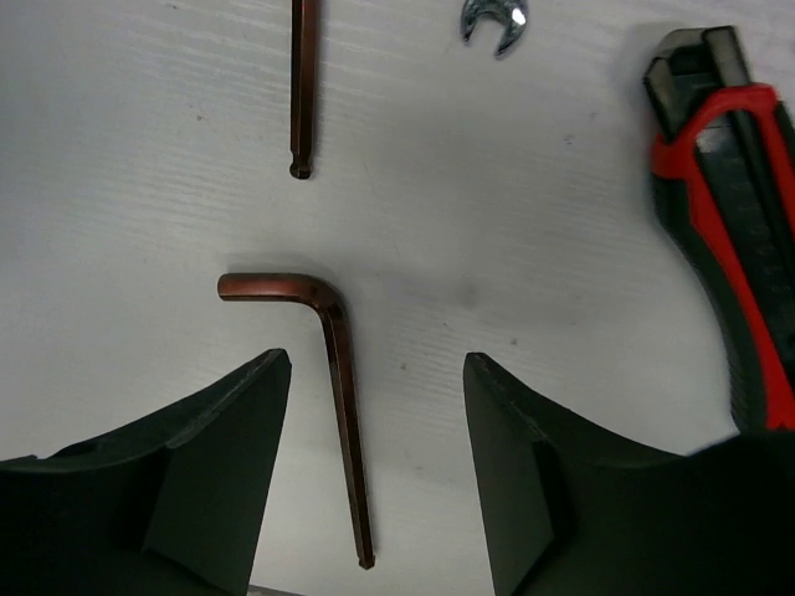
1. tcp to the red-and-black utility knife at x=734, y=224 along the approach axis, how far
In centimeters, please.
Roughly 1.3 cm ahead of the tips.
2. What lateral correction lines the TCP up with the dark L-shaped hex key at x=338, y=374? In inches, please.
From here, 0.5 in left.
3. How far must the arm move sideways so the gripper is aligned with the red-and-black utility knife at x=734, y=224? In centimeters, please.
Around 9.3 cm right.
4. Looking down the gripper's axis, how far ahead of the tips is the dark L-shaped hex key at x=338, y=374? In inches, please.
It's 0.3 in.
